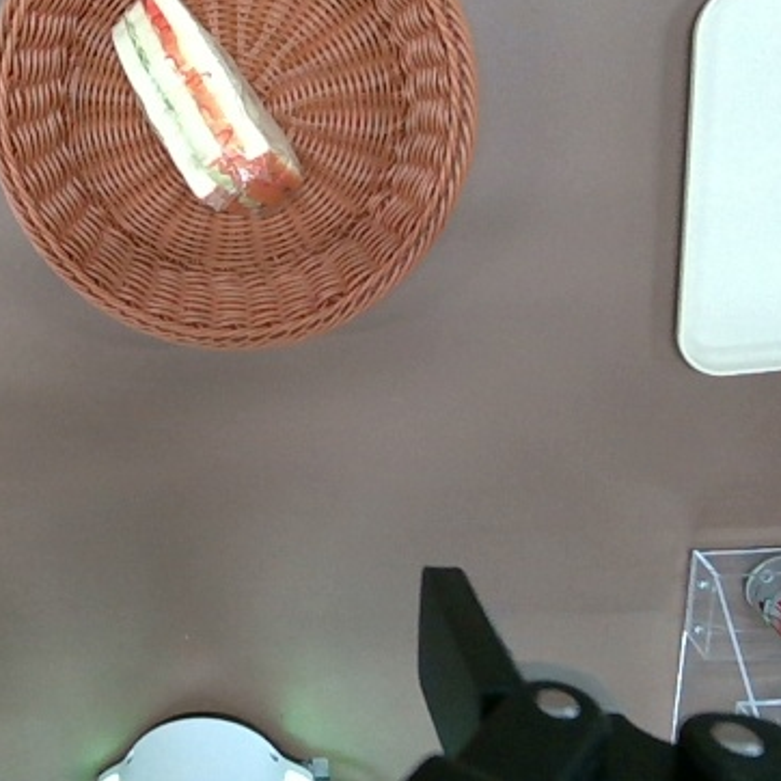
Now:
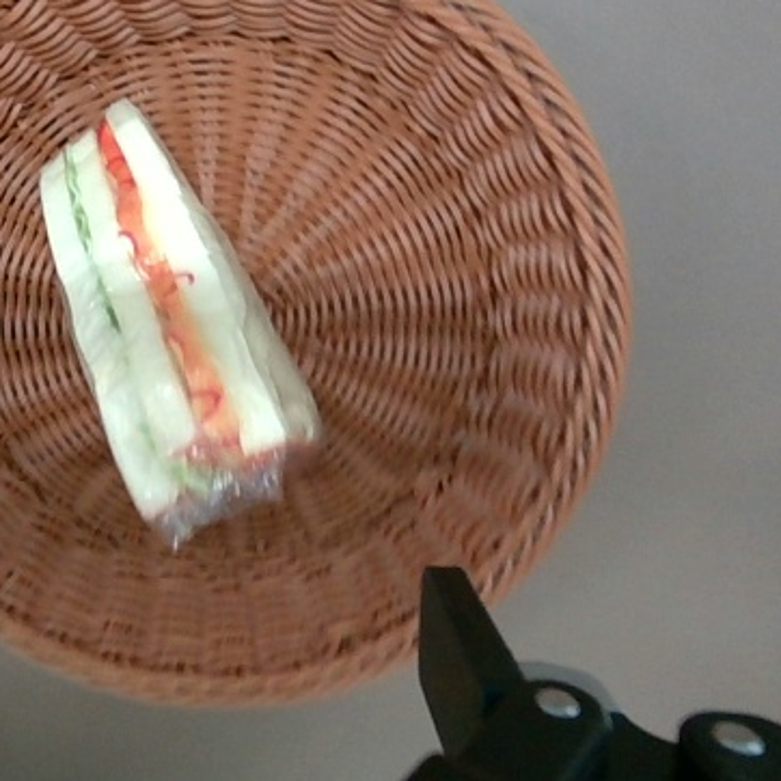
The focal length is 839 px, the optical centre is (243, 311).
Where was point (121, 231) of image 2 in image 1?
[167, 56]
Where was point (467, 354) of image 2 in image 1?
[390, 117]
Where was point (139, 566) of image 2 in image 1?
[201, 278]
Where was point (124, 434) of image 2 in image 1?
[183, 160]
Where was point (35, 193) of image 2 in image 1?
[109, 45]
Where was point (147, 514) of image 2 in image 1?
[201, 198]
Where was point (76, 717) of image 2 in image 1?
[174, 387]
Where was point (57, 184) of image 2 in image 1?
[123, 36]
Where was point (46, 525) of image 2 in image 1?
[141, 258]
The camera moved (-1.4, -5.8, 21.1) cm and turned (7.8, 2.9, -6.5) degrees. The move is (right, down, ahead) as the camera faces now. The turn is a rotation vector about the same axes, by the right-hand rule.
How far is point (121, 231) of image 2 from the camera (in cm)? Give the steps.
Match in image 1: (167, 56)
Lens distortion: small
Corrected for the turn = (167, 56) rotated by (-7.8, -2.9, 6.5) degrees = (149, 166)
Shift in y = 166 − 231 = -65 px
Pixels from centre = 166 − 311 = -145 px
Depth = (focal length × move down − pixels from centre × move ahead) ÷ shift = (839 × (-5.8) − (-145) × 21.1) ÷ (-65) = (-4866.2 − (-3059.5)) ÷ (-65) = -1806.7 ÷ (-65) = 27.8 cm
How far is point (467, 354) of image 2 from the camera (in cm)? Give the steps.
Match in image 1: (390, 117)
Lens distortion: small
Corrected for the turn = (390, 117) rotated by (-7.8, -2.9, 6.5) degrees = (358, 250)
Shift in x = 358 − 467 = -109 px
Pixels from centre = 358 − 243 = 115 px
Depth = (focal length × move right − pixels from centre × move ahead) ÷ shift = (839 × (-1.4) − 115 × 21.1) ÷ (-109) = (-1174.6 − 2426.5) ÷ (-109) = -3601.1 ÷ (-109) = 33.0 cm
